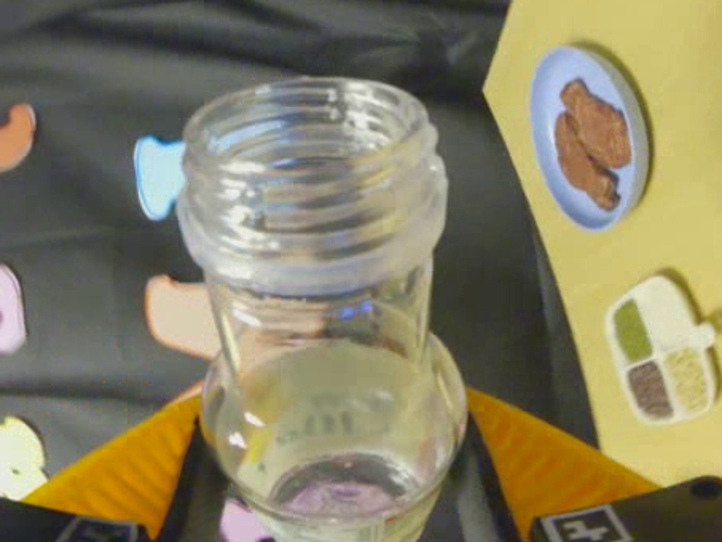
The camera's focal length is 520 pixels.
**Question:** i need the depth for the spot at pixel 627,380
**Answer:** 51.4 cm

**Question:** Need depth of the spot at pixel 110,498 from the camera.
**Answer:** 9.1 cm

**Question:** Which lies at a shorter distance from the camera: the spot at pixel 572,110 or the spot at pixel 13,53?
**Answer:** the spot at pixel 572,110

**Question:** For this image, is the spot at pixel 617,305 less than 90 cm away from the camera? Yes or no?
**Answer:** yes

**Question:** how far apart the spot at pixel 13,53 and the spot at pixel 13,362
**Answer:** 72.2 cm

